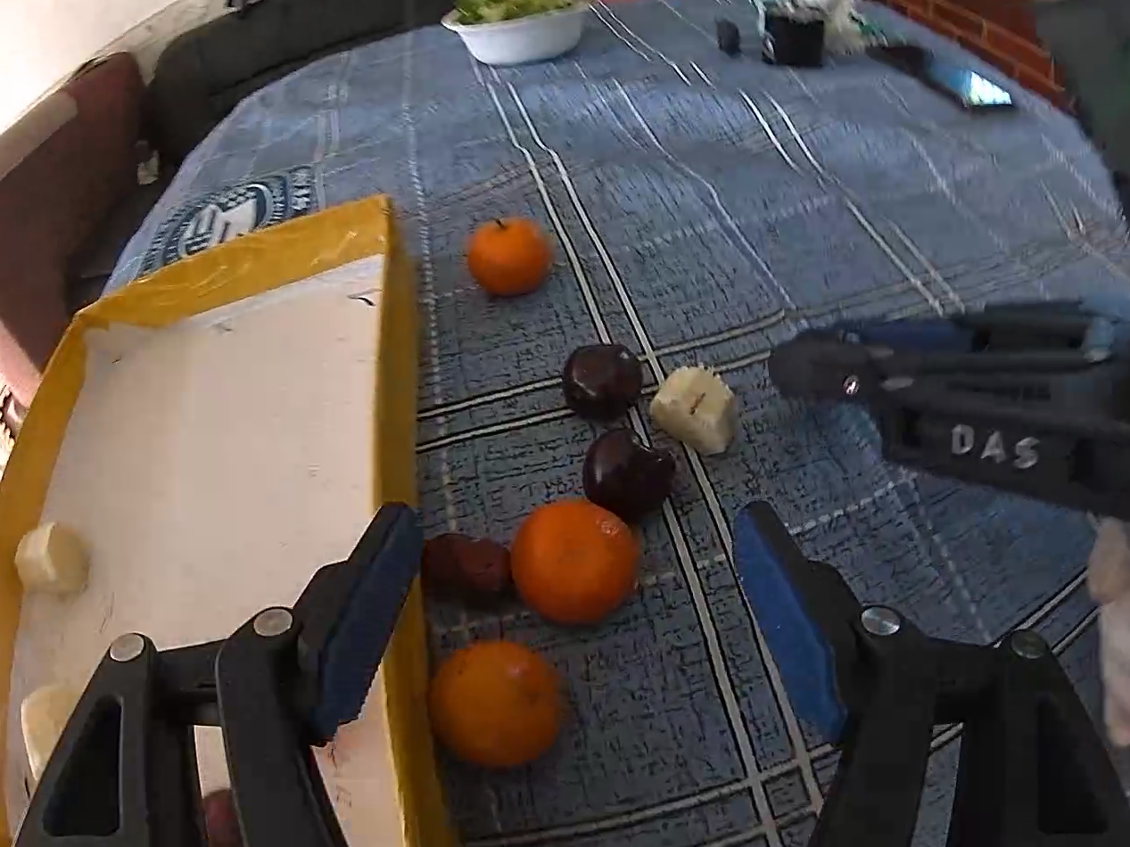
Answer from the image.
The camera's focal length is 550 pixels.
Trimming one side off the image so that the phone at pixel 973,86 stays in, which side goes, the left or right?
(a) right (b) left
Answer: b
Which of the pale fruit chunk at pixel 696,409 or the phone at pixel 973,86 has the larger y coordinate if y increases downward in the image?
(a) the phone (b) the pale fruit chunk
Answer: b
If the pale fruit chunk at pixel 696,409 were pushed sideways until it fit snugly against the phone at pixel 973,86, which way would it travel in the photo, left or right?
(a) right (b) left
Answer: a
